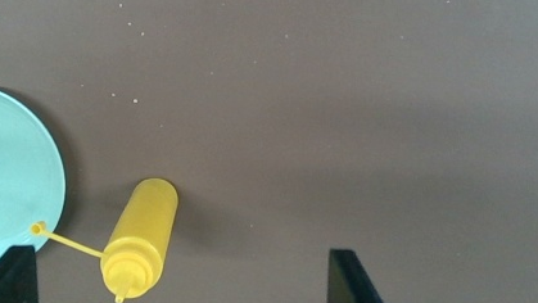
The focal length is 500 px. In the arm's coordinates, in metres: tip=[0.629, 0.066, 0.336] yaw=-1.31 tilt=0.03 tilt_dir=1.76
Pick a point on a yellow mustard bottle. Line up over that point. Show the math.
Yellow mustard bottle: pixel (132, 259)
Where the gripper would land: (215, 100)
Offset right in the image ≈ -0.059 m
Offset up in the image ≈ -0.097 m
Image right, in the arm's axes = (cos(yaw), sin(yaw)) = (cos(-1.31), sin(-1.31)) = (0.258, -0.966)
Image up, in the arm's axes = (-sin(yaw), cos(yaw)) = (0.966, 0.258)
Move = offset right * image right + offset up * image up = -0.059 * (0.258, -0.966) + (-0.097) * (0.966, 0.258) = (-0.109, 0.032) m
New position = tip + move = (0.629, 0.066) + (-0.109, 0.032) = (0.520, 0.098) m
Length of the move = sqrt((-0.109)^2 + 0.032^2) = 0.114 m
Already lined up (within 0.02 m)? 0.114 >= 0.02, so no
